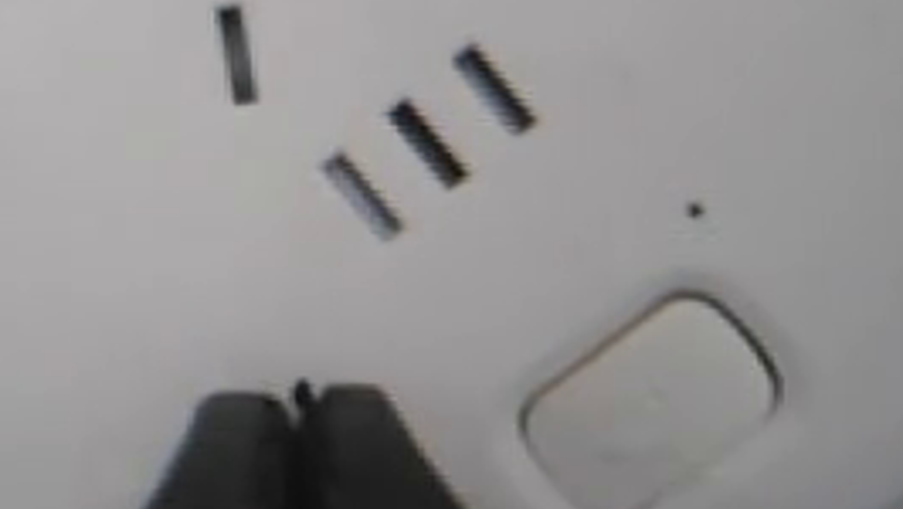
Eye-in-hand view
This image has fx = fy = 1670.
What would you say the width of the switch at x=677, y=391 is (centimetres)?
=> 1.1 cm
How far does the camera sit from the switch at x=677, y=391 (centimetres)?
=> 11.6 cm
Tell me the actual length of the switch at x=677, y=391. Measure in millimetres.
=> 17 mm
